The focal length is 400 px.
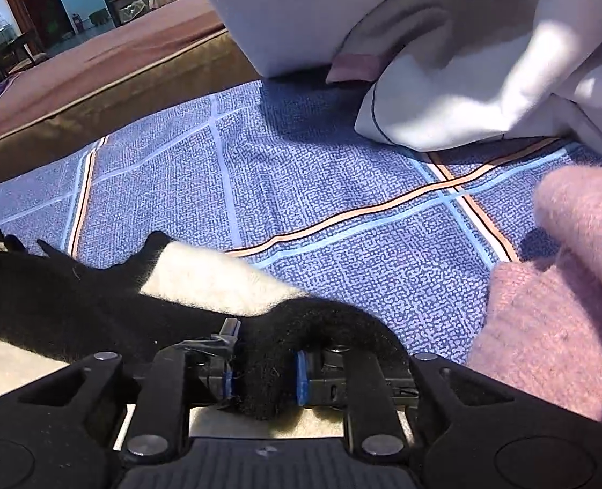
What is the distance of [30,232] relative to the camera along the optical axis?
342 millimetres

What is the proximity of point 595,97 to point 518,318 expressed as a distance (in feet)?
0.631

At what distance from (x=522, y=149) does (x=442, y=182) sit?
0.083m

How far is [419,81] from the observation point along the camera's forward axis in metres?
0.289

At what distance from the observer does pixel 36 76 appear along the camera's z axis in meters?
0.939

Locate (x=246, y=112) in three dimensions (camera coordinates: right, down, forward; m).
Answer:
(-0.051, -0.126, 0.364)

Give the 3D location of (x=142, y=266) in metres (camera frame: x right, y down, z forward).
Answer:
(-0.112, 0.016, 0.270)

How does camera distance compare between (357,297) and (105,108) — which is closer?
(357,297)

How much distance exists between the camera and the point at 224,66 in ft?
2.757

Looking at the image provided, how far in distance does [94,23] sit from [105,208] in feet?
15.990

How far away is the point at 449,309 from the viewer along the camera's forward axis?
0.710ft

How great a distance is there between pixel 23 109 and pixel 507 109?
969mm

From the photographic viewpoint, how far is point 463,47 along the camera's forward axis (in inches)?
11.53

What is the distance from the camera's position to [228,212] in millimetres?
299

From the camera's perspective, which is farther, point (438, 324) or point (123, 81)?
point (123, 81)

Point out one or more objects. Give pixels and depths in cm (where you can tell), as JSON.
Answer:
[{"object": "pink knitted garment", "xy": [601, 299]}, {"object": "blue checked bedspread", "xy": [295, 182], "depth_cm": 30.7}]

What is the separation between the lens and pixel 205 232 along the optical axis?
0.945 ft
